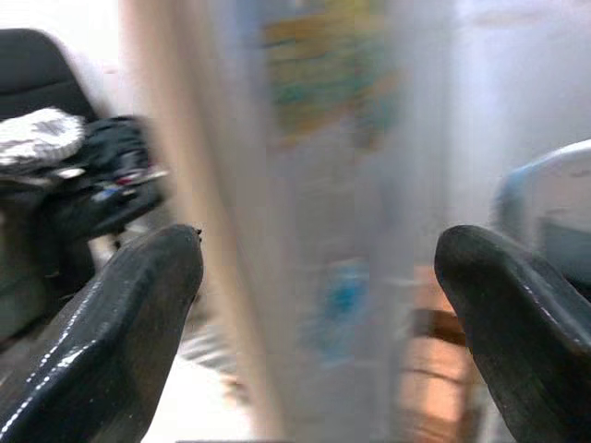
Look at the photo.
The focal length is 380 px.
Input: If I'm looking through this camera, how far away is the spot at [559, 420] in millimetres?
Output: 61
Input: Which one is closer to the lens, the spot at [183, 265] or the spot at [476, 53], in this image?
Output: spot at [183, 265]
Input: Give me the range from the camera to the spot at [17, 154]. (in millimetres)
Output: 1073
Input: Is the spot at [174, 338] nearer to the camera than the spot at [544, 20], or the other way round?
Output: spot at [174, 338]
Input: what depth is the spot at [524, 108] at
(in millimetres)
Output: 843
